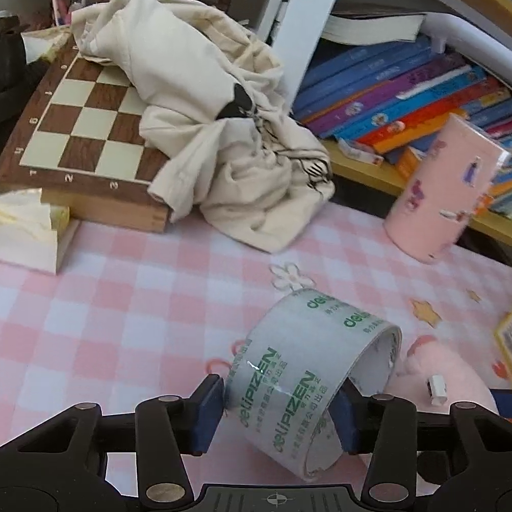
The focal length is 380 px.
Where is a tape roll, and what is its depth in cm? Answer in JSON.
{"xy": [312, 341], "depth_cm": 13.1}
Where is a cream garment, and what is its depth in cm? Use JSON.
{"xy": [256, 171], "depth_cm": 30.9}
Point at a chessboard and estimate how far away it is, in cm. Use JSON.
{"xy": [74, 145], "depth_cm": 24.7}
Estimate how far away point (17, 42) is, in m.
0.21
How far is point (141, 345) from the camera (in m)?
0.23
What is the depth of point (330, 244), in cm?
38.1
